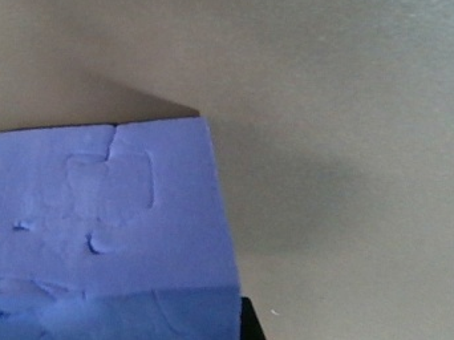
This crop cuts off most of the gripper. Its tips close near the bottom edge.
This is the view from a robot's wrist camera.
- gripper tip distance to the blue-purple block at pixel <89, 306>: 6.4 cm
